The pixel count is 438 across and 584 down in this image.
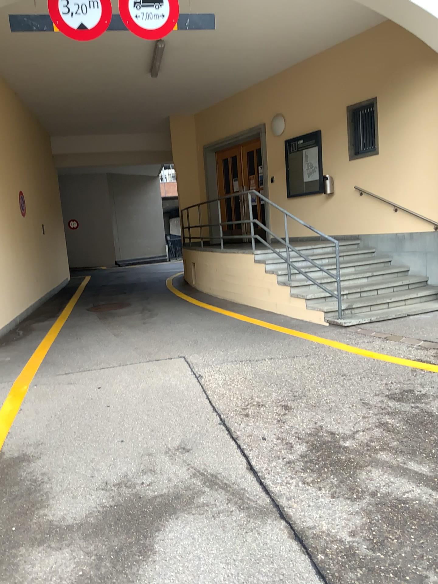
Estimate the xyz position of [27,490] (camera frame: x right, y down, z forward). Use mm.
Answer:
(-1155, 1241, 2939)

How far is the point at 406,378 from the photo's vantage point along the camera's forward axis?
14.0 ft

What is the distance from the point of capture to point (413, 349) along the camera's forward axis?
4.97m

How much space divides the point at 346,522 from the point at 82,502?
4.81 feet

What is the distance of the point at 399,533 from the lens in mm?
2312

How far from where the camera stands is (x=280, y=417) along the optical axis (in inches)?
144

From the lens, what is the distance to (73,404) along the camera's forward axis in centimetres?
419

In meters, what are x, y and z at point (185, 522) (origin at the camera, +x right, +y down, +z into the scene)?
(-0.17, 1.23, 2.53)

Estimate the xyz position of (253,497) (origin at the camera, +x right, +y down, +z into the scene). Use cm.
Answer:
(20, 117, 269)

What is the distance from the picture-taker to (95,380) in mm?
4719

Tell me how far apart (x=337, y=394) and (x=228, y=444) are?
46.5 inches

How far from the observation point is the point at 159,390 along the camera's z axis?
4.40 m

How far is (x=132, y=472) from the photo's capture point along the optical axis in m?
3.05

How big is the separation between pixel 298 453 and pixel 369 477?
471 mm

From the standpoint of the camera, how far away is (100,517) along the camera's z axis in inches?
103
